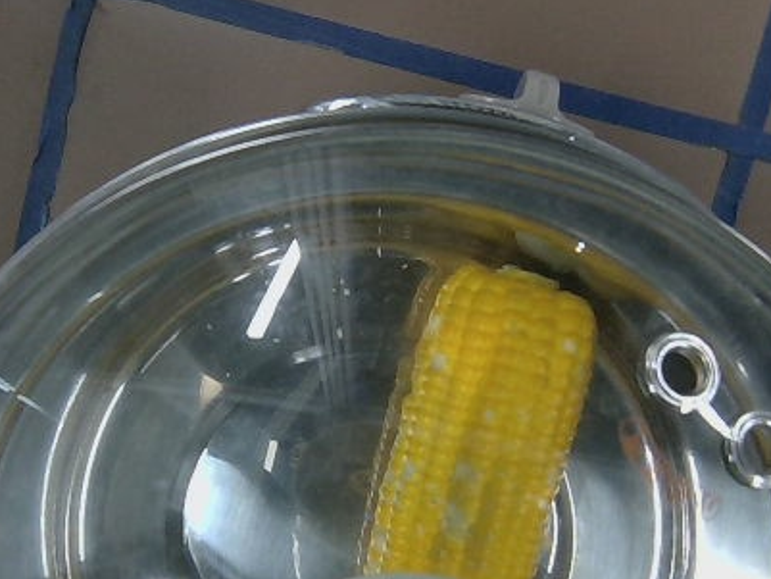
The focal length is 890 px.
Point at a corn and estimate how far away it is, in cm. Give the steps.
Position in the image: (489, 416)
Opposite edges: (394, 408), (566, 454)
Size in the image = √((566 − 394)² + (454 − 408)²) = 178 px
Actual size ≈ 4.9 cm
Depth = focal length × actual size / size in the image = 890 × 4.9 / 178 = 24.5 cm
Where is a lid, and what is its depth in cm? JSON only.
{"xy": [125, 468], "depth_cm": 27.2}
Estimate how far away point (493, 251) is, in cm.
23.2
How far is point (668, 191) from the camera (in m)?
0.198
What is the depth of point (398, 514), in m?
0.243
